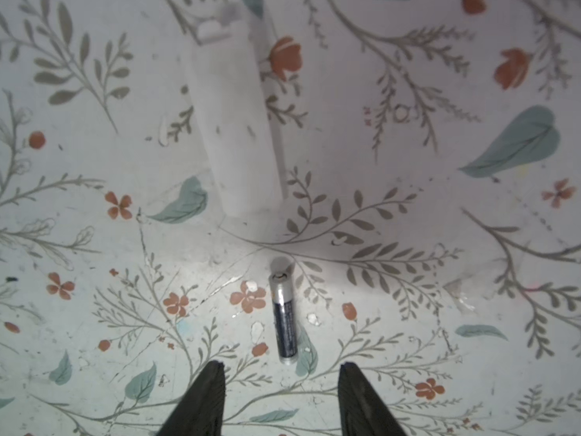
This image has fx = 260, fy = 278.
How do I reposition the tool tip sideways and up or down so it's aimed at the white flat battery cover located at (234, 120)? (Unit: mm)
Left 15 mm; up 77 mm

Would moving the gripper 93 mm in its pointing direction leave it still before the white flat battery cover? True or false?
False

